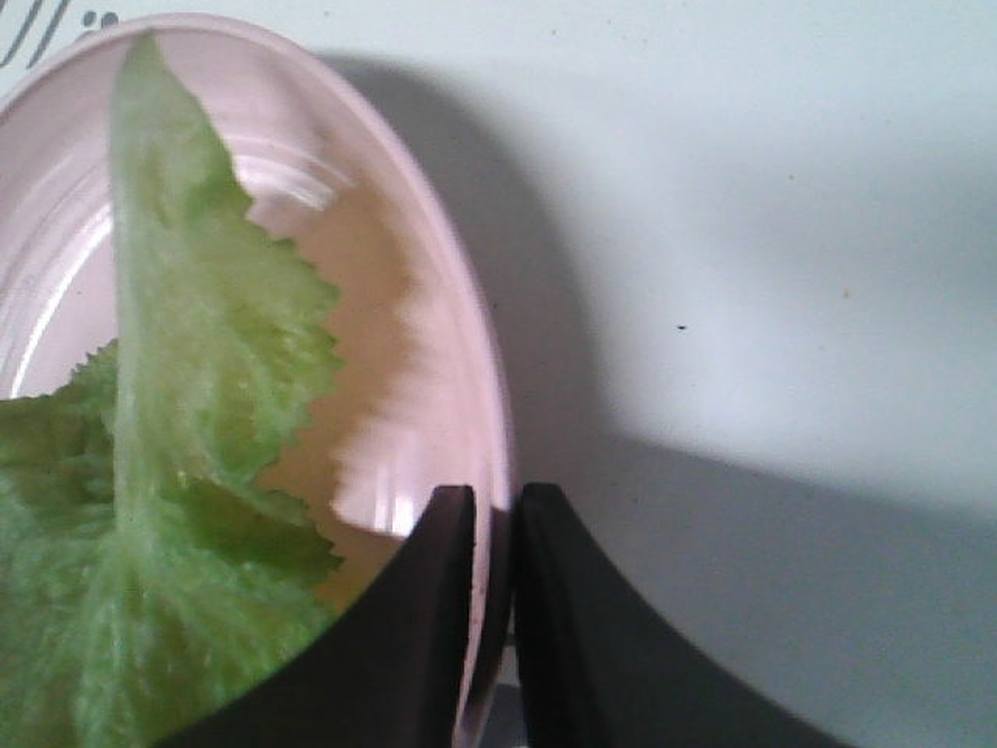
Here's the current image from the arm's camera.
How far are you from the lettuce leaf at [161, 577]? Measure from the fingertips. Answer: 3 in
